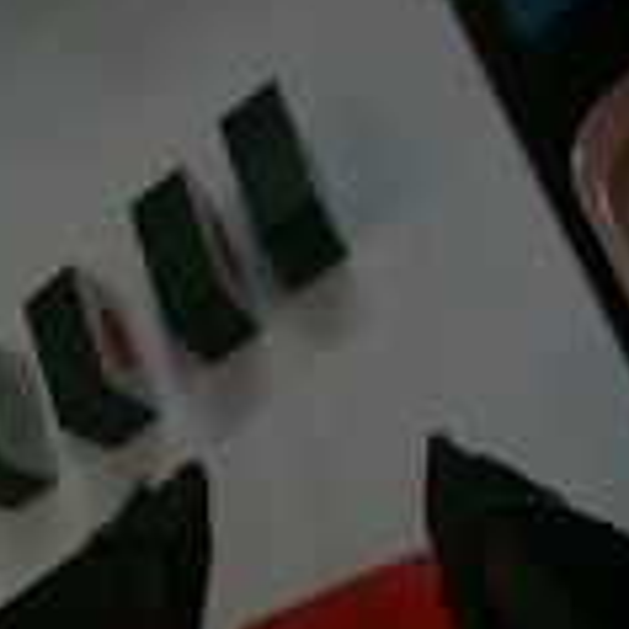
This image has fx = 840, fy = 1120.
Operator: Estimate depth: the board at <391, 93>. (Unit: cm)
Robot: 28.9 cm.
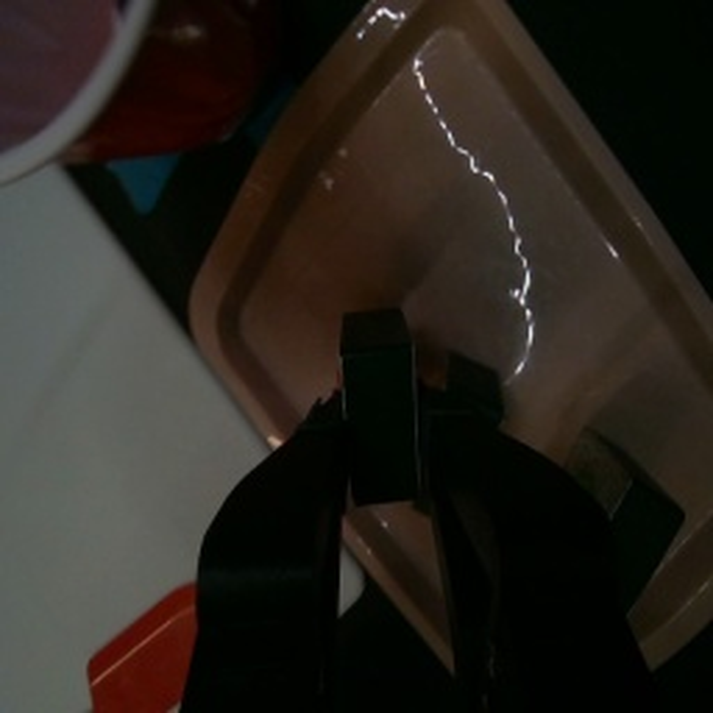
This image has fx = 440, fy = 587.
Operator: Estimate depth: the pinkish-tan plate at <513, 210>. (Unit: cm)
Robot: 16.3 cm.
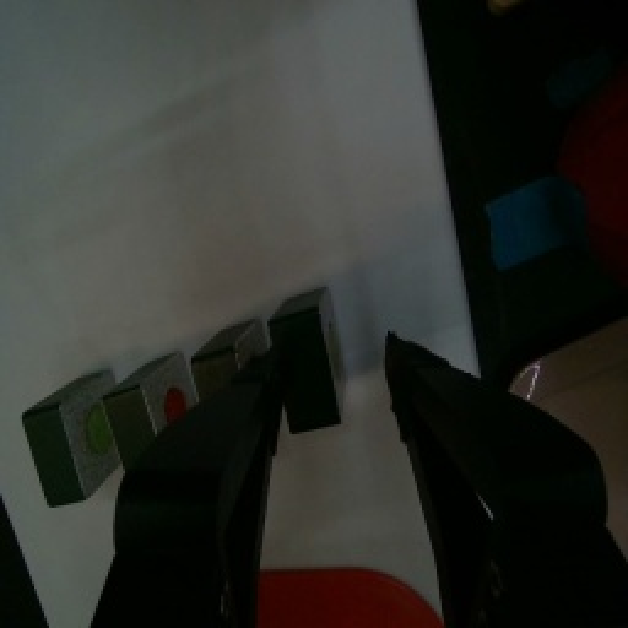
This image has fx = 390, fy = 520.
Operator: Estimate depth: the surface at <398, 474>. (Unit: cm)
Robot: 19.1 cm.
